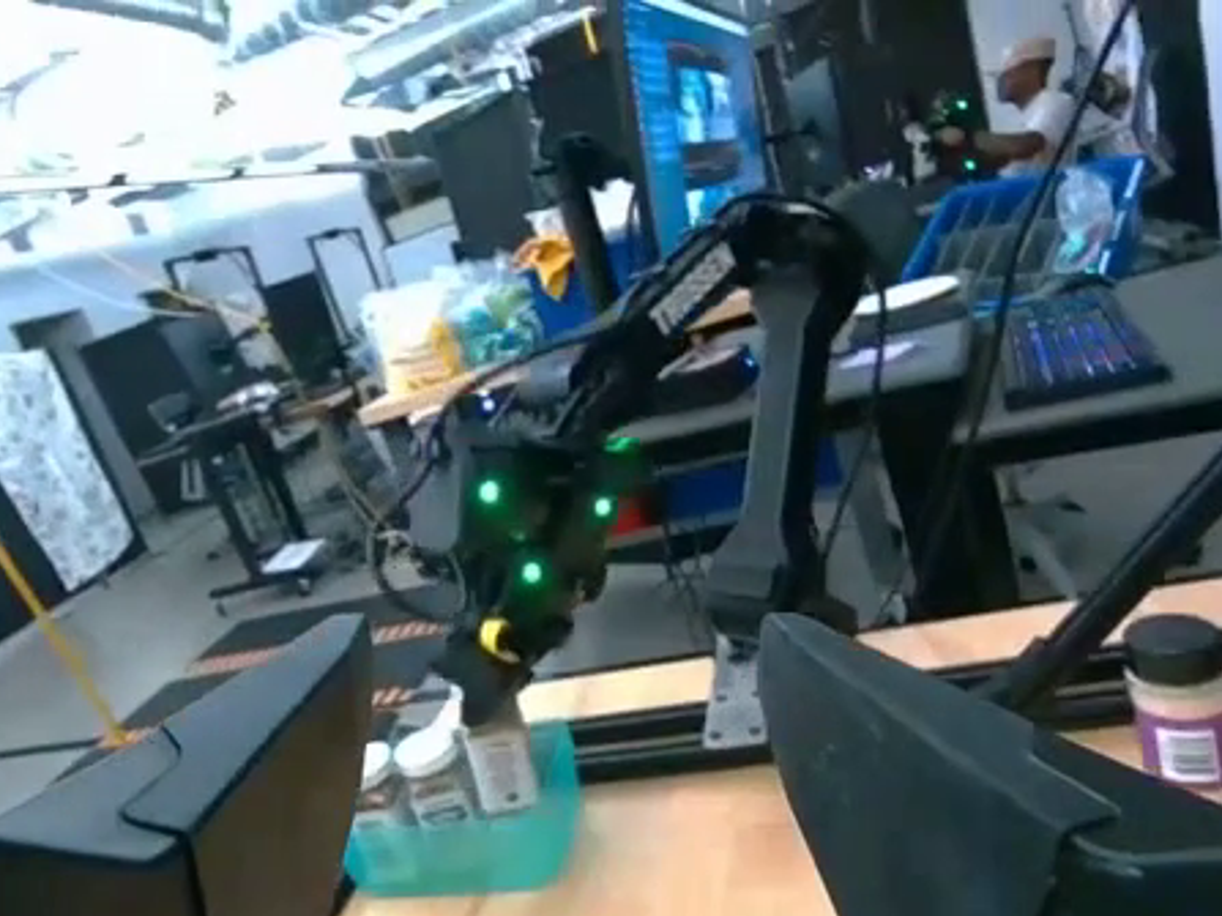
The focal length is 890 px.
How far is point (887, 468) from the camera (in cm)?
107.6
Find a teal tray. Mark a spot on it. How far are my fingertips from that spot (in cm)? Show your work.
Where the fingertips would meet: at (575, 655), depth ~ 11.0 cm
Teal tray: at (507, 851), depth ~ 63.8 cm
Forward = object depth - fingertip depth = 63.8 - 11.0 = 52.8 cm
Right of the fingertips ~ 0.0 cm
Down from the fingertips ~ 23.4 cm
Total distance = sqrt(forward**2 + right**2 + down**2) = sqrt(52.8**2 + 0.0**2 + 23.4**2) = 57.8 cm
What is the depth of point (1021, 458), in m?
1.008
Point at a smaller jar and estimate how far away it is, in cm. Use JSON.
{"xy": [1176, 674], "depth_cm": 48.5}
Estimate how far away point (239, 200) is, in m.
5.193
